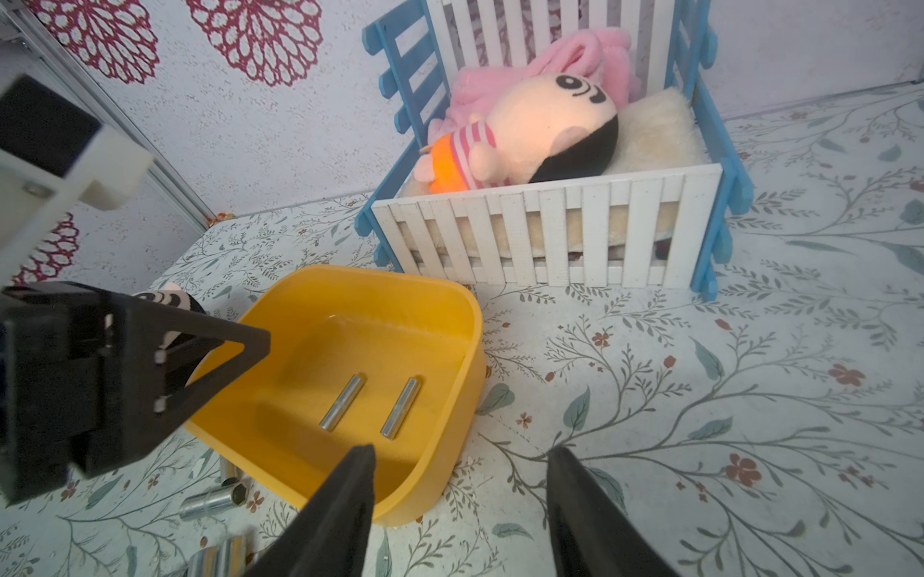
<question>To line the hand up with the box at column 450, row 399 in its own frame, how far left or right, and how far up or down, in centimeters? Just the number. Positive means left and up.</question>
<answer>(0.5, -5.7)</answer>
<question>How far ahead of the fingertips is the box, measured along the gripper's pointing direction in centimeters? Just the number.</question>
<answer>8.1</answer>
